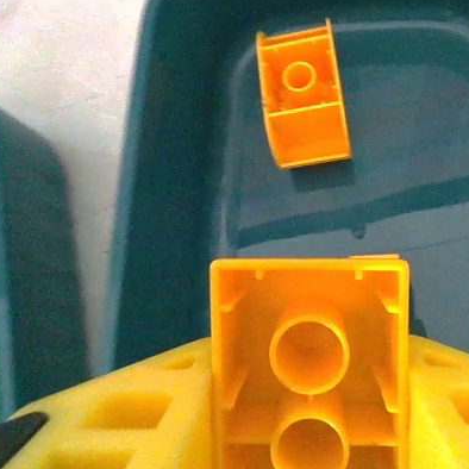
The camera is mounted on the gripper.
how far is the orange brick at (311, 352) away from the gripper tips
0.9 cm
